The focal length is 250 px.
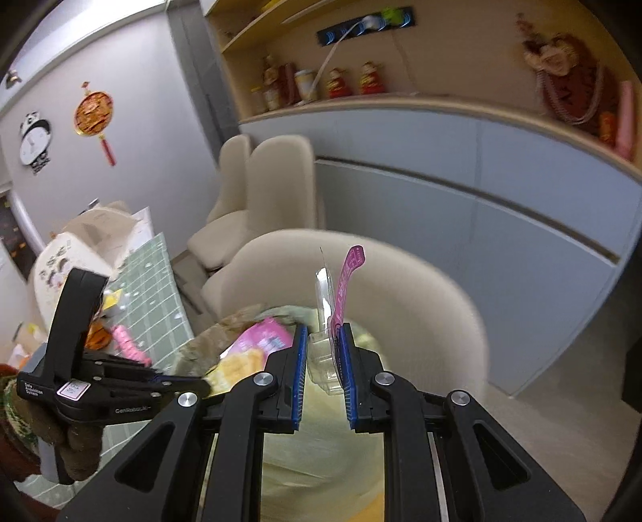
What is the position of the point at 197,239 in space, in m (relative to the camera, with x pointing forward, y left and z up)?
(1.348, 0.744, 0.179)

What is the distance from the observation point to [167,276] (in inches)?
19.51

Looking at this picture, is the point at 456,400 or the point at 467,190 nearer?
the point at 456,400

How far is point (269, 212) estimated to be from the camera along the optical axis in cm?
97.1

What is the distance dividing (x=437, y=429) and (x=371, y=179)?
76.3 cm

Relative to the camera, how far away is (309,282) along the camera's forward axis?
272 millimetres

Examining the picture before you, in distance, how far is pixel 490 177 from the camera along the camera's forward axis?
0.435m

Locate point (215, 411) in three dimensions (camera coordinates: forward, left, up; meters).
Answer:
(0.066, 0.035, -0.047)

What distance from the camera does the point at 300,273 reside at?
27.6cm

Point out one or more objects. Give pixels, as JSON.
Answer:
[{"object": "liner", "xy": [321, 462]}, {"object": "chip bag", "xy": [257, 345]}]

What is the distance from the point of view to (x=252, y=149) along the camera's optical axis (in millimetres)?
1215

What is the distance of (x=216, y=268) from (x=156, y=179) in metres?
1.292

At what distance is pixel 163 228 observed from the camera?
1.909 meters

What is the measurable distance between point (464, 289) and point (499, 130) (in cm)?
49.0

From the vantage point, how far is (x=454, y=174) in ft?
1.675

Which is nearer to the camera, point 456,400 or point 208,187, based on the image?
point 456,400

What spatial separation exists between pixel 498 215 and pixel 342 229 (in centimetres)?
64.7

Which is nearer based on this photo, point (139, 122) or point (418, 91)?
point (418, 91)
